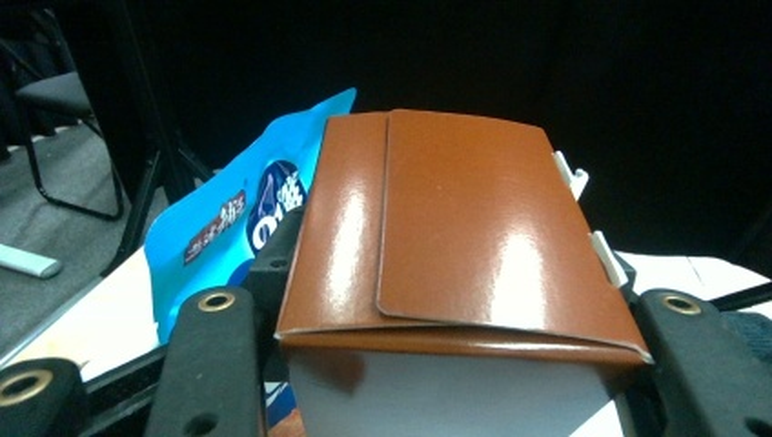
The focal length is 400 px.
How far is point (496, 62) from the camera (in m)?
1.000
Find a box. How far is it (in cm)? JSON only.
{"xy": [457, 330], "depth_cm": 6.4}
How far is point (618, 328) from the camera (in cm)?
6.6
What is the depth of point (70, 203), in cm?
155.0
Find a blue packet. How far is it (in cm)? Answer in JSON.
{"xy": [208, 235], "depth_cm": 14.2}
